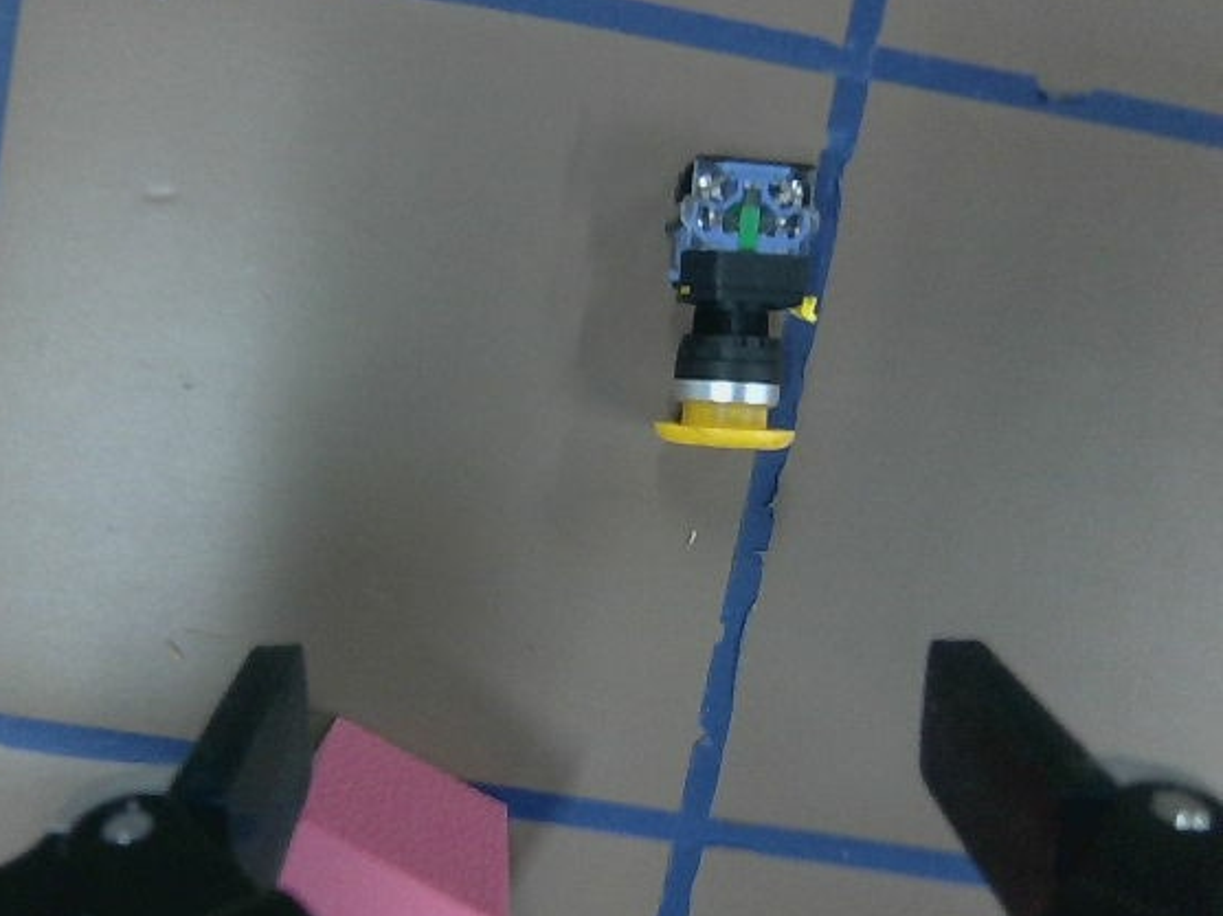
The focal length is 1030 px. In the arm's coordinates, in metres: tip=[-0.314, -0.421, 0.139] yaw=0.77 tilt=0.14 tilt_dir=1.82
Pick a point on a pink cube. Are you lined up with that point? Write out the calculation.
Pink cube: at (400, 853)
Where the gripper would land: (553, 513)
Gap right in the picture ~ -0.043 m
Gap up in the picture ~ -0.077 m
Picture right, in the arm's axes = (cos(yaw), sin(yaw)) = (cos(0.77), sin(0.77)) = (0.718, 0.696)
Picture up, in the arm's axes = (-sin(yaw), cos(yaw)) = (-0.696, 0.718)
Move = gap right * picture right + gap up * picture up = -0.043 * (0.718, 0.696) + (-0.077) * (-0.696, 0.718) = (0.023, -0.085) m
New position = tip + move = (-0.314, -0.421) + (0.023, -0.085) = (-0.291, -0.506) m
Distance to move = sqrt(0.023**2 + (-0.085)**2) = 0.088 m
Lined up (within 0.02 m)? 0.088 >= 0.02, so no
